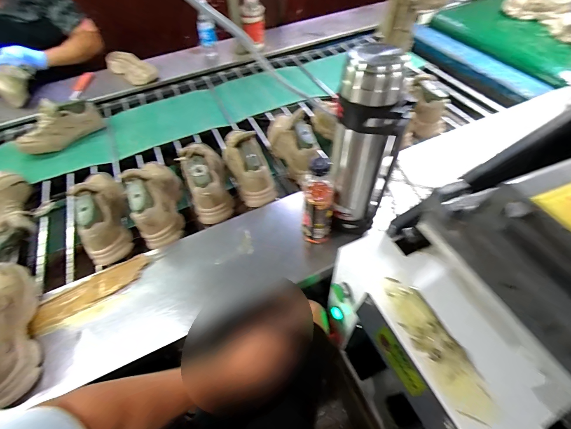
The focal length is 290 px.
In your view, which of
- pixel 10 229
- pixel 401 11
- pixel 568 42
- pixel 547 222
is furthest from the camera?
pixel 568 42

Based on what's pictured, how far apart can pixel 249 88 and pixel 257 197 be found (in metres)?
0.70

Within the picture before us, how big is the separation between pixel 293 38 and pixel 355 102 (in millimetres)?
1070

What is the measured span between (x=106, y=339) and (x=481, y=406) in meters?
0.66

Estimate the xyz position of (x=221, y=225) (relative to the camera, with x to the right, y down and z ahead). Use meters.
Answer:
(-0.162, 0.028, 0.741)

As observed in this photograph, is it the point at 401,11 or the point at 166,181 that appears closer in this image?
the point at 401,11

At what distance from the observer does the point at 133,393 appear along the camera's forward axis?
379 mm

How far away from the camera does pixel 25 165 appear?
87.3cm

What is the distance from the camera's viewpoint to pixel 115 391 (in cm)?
37.3

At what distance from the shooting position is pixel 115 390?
374 mm

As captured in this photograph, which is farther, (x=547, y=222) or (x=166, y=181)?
(x=166, y=181)

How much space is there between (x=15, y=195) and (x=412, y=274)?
40.67 inches

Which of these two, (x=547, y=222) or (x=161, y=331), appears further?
(x=161, y=331)

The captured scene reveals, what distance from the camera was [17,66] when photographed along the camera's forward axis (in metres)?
0.96

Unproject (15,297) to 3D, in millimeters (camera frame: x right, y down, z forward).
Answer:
(-535, 165, 581)

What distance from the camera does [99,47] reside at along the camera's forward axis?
46.94 inches

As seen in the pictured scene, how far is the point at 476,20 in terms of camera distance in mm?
1519

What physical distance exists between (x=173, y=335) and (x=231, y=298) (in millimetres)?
135

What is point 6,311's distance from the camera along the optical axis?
1.882 ft

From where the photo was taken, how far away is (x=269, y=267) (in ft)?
2.20

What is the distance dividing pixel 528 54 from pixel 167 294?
1838mm

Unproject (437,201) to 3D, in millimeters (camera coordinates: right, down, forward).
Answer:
(224, -19, 432)

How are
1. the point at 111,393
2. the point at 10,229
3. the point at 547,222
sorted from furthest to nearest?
the point at 10,229 → the point at 111,393 → the point at 547,222
